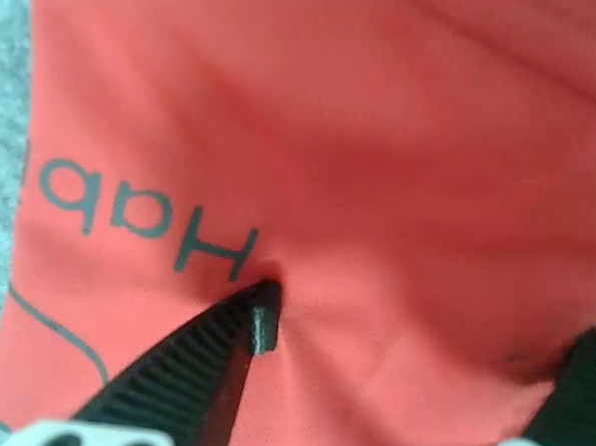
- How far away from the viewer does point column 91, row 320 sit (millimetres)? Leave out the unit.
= 123
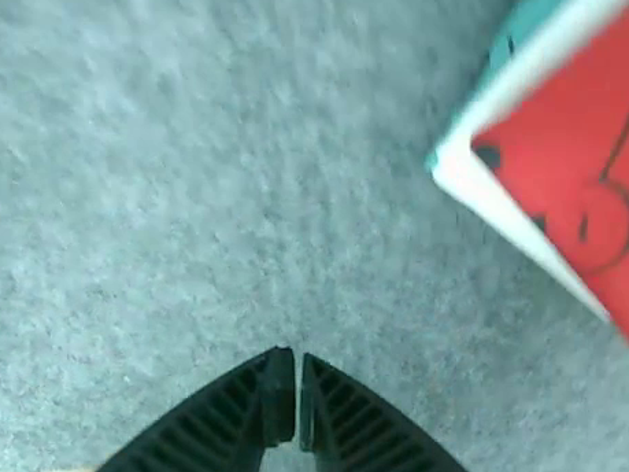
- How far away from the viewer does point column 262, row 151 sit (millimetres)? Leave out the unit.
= 203
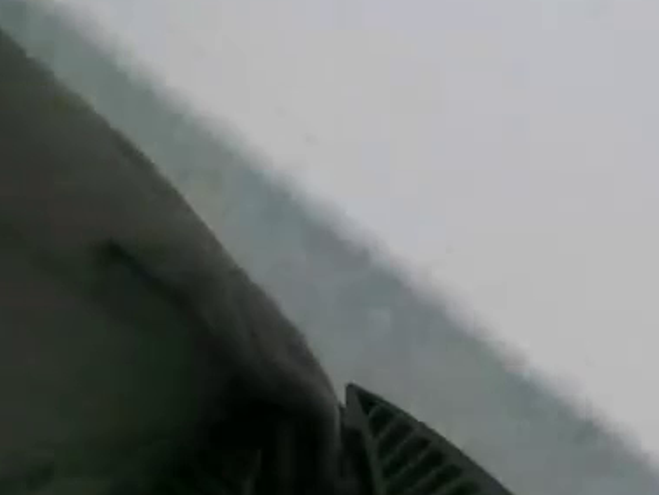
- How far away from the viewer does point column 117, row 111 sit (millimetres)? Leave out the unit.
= 294
